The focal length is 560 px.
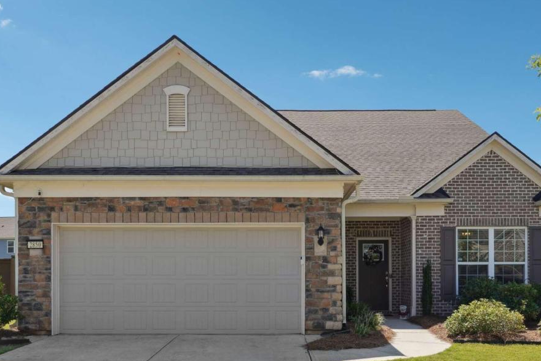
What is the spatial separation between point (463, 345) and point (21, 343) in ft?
27.5

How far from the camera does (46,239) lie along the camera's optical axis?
38.9ft

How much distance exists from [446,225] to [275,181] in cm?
538

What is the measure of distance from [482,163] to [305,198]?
5.54m

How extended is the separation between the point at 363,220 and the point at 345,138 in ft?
10.6

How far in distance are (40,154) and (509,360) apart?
992cm

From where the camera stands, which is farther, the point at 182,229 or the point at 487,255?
the point at 487,255

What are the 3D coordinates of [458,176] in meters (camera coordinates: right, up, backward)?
(4.88, 0.10, -14.49)

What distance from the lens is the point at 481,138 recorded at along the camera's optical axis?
17.5m

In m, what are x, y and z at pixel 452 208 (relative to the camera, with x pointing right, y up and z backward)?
(4.69, -0.73, -14.43)

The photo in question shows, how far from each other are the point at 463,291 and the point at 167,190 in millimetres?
7694

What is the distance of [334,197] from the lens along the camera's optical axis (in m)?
11.8

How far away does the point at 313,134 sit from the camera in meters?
18.2

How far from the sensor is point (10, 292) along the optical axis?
1665cm

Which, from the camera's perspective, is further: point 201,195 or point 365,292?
point 365,292

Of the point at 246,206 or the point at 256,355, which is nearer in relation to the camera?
the point at 256,355

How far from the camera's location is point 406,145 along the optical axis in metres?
17.5

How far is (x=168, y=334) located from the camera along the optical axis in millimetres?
11816

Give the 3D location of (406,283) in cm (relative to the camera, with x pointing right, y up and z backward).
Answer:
(369, -278, -1525)

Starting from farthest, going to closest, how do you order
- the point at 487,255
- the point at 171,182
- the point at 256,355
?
the point at 487,255
the point at 171,182
the point at 256,355

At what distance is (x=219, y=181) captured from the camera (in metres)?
11.7

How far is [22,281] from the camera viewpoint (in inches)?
465

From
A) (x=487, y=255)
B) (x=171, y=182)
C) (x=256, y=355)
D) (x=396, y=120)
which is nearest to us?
(x=256, y=355)
